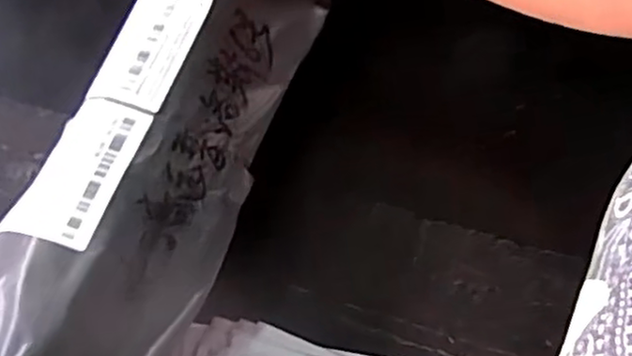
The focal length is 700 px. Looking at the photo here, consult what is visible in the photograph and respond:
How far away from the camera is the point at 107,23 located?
24.24 inches

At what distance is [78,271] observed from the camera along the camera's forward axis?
0.427 metres

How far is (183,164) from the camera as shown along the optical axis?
0.473 m

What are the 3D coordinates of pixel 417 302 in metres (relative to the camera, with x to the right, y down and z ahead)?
(0.075, 0.093, 0.515)

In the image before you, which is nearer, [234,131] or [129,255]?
[129,255]

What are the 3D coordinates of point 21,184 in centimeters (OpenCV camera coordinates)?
(-23.7, 0.6, 57.2)

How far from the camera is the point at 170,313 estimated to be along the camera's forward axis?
18.06 inches

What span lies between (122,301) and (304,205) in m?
0.165

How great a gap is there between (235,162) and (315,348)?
0.474ft

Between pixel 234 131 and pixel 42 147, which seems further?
pixel 42 147

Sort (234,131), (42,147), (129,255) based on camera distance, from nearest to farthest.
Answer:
(129,255) → (234,131) → (42,147)

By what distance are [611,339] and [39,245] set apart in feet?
1.082

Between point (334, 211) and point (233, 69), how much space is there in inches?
5.24

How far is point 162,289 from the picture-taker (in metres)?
0.458

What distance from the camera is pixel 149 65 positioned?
18.93 inches

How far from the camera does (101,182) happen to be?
448mm

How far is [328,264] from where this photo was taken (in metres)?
0.528

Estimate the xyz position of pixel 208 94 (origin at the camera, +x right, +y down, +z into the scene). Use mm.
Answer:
(-74, -57, 488)

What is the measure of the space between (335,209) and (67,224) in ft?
0.658

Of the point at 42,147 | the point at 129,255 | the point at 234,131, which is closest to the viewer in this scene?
the point at 129,255

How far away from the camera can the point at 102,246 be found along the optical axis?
436 mm

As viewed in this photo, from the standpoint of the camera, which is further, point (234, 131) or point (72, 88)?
point (72, 88)

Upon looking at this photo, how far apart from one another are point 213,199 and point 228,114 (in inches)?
2.42
